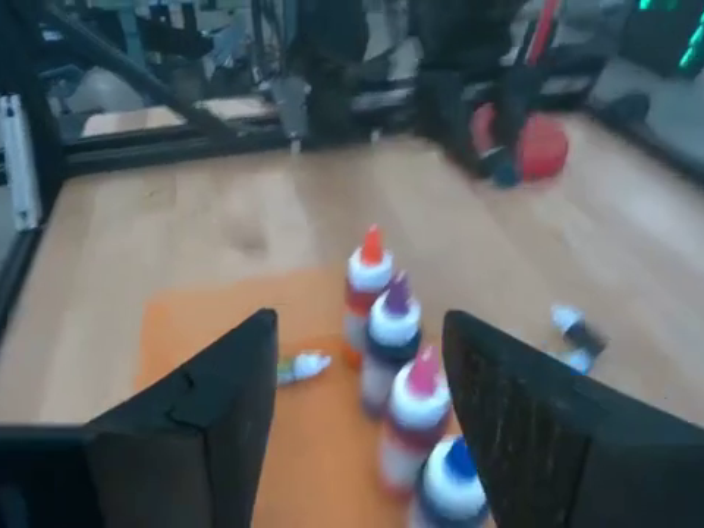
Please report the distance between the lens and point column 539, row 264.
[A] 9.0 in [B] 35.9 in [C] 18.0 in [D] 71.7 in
C

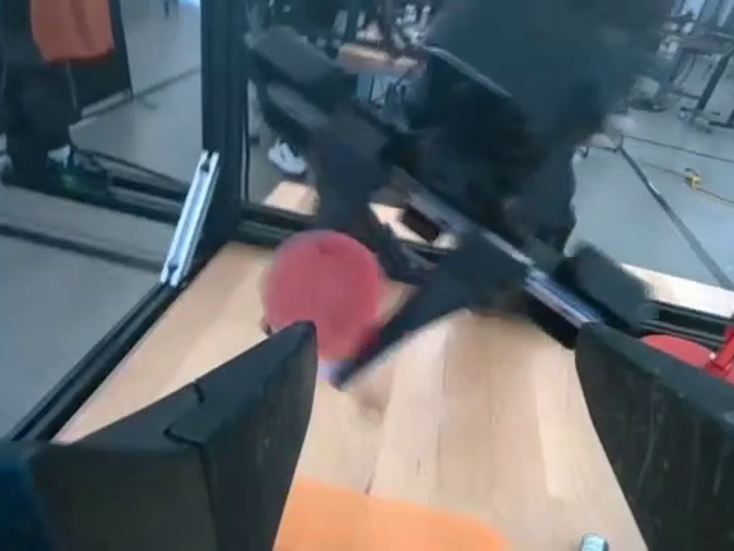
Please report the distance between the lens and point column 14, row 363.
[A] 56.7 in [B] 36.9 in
A

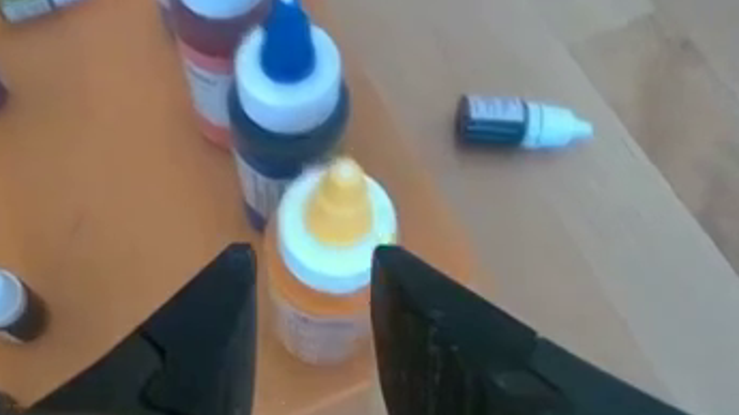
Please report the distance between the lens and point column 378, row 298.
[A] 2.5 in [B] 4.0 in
B

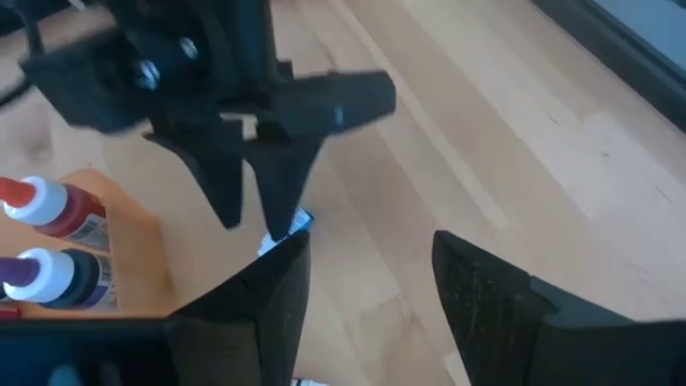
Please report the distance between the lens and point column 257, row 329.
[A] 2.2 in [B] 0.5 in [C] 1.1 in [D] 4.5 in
A

